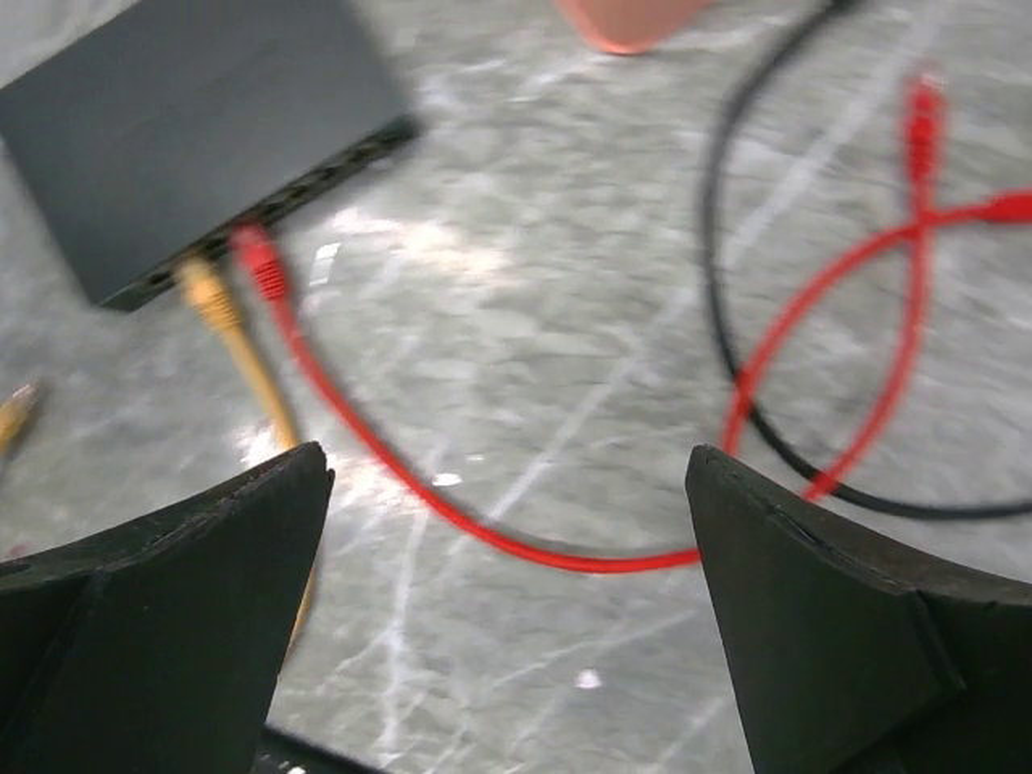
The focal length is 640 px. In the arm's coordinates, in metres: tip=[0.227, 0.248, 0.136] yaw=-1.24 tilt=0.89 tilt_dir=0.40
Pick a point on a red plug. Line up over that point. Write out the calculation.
Red plug: at (252, 245)
Spot straight below the gripper: (545, 430)
Offset right in the picture ≈ -0.121 m
Offset up in the picture ≈ 0.079 m
Picture right, in the arm's axes = (cos(yaw), sin(yaw)) = (cos(-1.24), sin(-1.24)) = (0.325, -0.946)
Picture up, in the arm's axes = (-sin(yaw), cos(yaw)) = (0.946, 0.325)
Move = offset right · picture right + offset up · picture up = -0.121 · (0.325, -0.946) + 0.079 · (0.946, 0.325) = (0.035, 0.140) m
New position = tip + move = (0.227, 0.248) + (0.035, 0.140) = (0.262, 0.388) m
Distance to move = √(0.035² + 0.140²) = 0.144 m
Lined up before moving (within 0.02 m)? 0.144 ≥ 0.02, so no
